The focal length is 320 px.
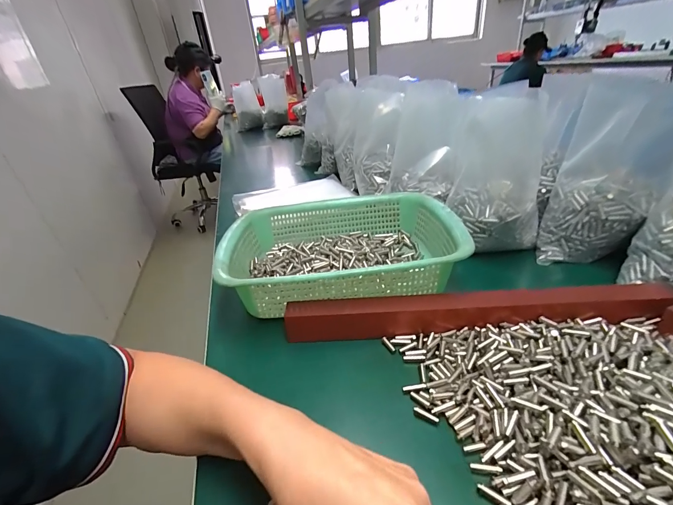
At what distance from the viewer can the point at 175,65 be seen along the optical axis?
1.911 metres

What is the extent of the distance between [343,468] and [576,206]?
441 millimetres

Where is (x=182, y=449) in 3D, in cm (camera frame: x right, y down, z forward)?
(-11.6, 14.9, 24.3)

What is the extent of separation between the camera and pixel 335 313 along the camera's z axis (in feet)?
1.114

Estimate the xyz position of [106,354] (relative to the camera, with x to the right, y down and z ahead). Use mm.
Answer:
(-187, 83, 262)

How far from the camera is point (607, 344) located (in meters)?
0.289

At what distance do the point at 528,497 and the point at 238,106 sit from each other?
70.23 inches

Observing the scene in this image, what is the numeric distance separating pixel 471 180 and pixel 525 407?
0.345 m

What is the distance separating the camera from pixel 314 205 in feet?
1.700

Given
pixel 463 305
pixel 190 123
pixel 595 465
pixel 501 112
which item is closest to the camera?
pixel 595 465

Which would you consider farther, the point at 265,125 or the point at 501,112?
the point at 265,125

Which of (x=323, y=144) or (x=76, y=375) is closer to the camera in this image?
(x=76, y=375)

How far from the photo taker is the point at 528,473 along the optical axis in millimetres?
217

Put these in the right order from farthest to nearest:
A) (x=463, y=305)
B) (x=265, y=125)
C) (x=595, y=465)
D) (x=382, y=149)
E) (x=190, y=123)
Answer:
(x=190, y=123) → (x=265, y=125) → (x=382, y=149) → (x=463, y=305) → (x=595, y=465)

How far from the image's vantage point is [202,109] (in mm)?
2157

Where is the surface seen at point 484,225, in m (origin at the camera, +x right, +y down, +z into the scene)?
(0.206, -0.037, 0.449)

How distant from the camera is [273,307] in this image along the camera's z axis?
0.368 metres

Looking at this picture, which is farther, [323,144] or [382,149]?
[323,144]

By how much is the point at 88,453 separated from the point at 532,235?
1.803 feet

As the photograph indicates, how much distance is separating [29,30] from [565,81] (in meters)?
2.307

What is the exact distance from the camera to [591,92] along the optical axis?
397mm

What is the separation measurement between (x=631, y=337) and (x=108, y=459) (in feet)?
1.484

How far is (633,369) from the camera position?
0.839ft
